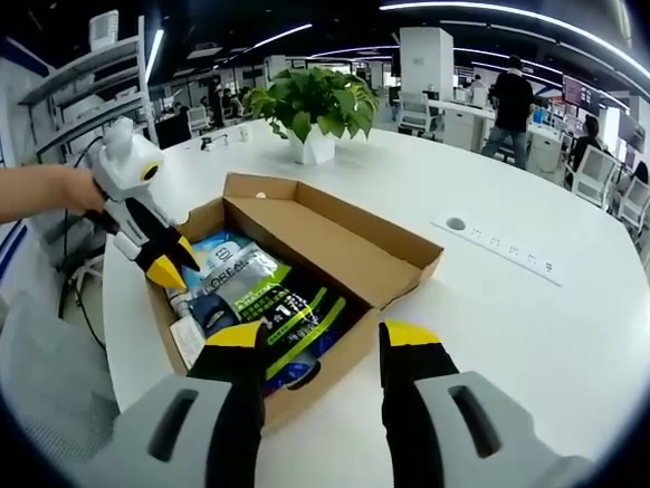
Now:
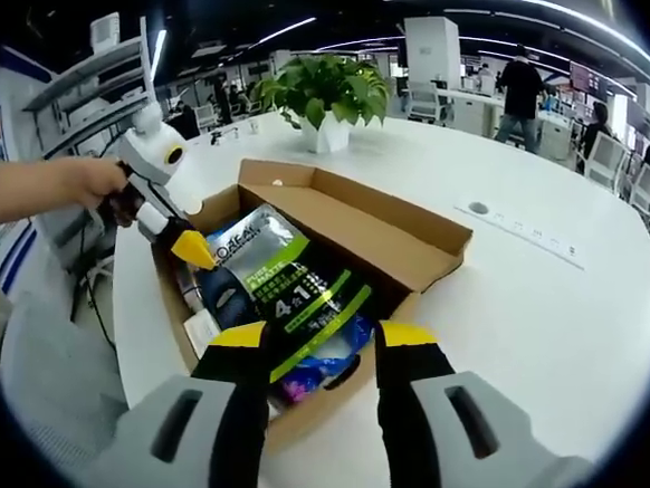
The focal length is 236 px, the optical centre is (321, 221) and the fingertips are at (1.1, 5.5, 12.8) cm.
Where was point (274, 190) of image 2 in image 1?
[257, 203]
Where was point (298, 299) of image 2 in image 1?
[279, 315]
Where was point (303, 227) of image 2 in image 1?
[281, 242]
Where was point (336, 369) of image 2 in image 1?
[301, 373]
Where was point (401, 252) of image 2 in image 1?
[370, 269]
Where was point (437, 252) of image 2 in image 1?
[408, 268]
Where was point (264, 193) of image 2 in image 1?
[246, 207]
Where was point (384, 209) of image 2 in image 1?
[361, 225]
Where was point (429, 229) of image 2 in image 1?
[402, 245]
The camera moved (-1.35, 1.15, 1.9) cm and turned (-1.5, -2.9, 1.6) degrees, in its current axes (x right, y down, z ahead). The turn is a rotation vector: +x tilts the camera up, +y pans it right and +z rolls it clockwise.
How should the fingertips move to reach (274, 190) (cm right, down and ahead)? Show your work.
Same point in image 1: (257, 203)
Lens distortion: small
Corrected for the turn = (257, 203) rotated by (1.5, 2.9, -1.6) degrees = (269, 199)
Parallax in y = 199 - 190 = 9 px, too small to triangulate
Estimated depth ≈ 34.8 cm
Right of the camera ≈ -7.1 cm
Down from the camera ≈ -4.7 cm
Offset = (right, down, depth) - fingertips = (-7.1, -4.7, 34.8) - (1.1, 5.5, 12.8) = (-8.2, -10.2, 22.0) cm
Between the fingers? no
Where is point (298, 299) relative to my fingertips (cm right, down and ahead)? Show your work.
Same point in image 1: (279, 315)
Lens distortion: too large to triangulate
Estimated depth ≈ 18.4 cm
Right of the camera ≈ -1.9 cm
Down from the camera ≈ 6.3 cm
Offset = (right, down, depth) - fingertips = (-1.9, 6.3, 18.4) - (1.1, 5.5, 12.8) = (-3.0, 0.8, 5.6) cm
Between the fingers? no
